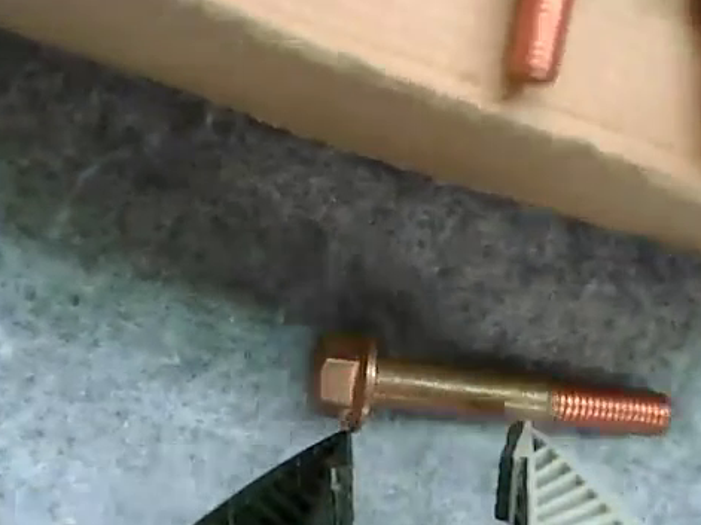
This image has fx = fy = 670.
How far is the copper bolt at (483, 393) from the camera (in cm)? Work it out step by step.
True size ≈ 7.0 cm
Edges: (313, 378), (671, 410)
Apparent size = √((671 − 313)² + (410 − 378)²) = 359 px
Distance from the camera = focal length × true size / apparent size = 670 × 7.0 / 359 = 13.1 cm
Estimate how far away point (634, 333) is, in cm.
13.1
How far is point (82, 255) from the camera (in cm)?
11.3
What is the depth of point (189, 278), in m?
0.116
